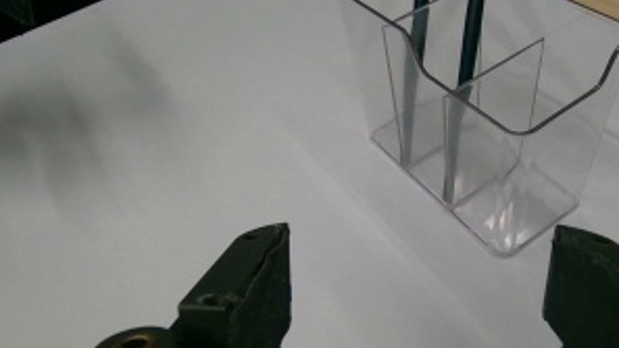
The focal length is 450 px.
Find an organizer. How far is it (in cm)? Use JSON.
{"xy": [492, 140], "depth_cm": 17.8}
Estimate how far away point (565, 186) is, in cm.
21.7
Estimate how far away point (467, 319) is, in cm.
21.7
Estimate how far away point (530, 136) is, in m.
0.17
